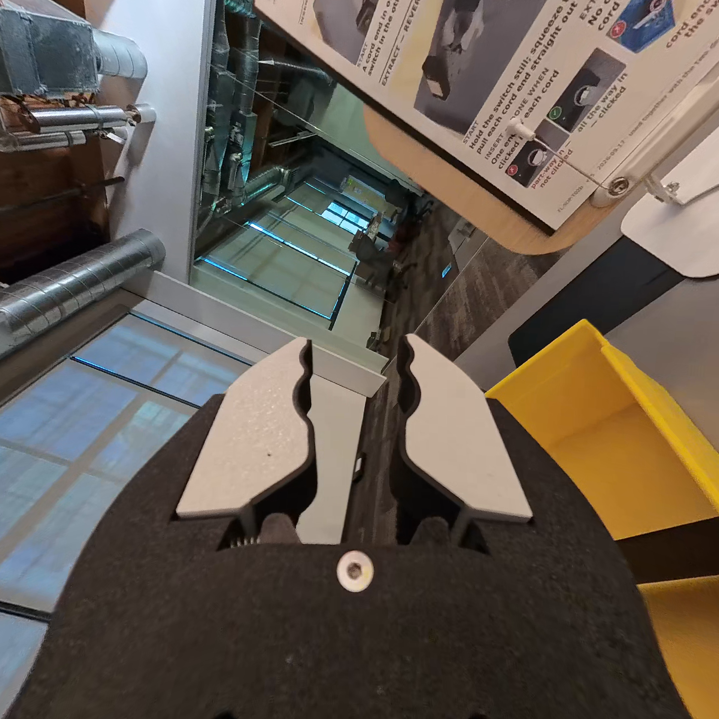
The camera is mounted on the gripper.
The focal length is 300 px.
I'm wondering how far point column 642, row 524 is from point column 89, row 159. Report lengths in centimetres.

383.4 centimetres

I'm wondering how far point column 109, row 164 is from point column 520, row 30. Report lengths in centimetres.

350.7 centimetres

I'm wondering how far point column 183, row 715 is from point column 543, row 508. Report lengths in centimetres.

6.6 centimetres

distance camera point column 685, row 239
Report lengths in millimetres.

295 millimetres

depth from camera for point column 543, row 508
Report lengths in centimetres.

6.3 centimetres

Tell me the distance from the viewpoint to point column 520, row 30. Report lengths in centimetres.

21.5 centimetres

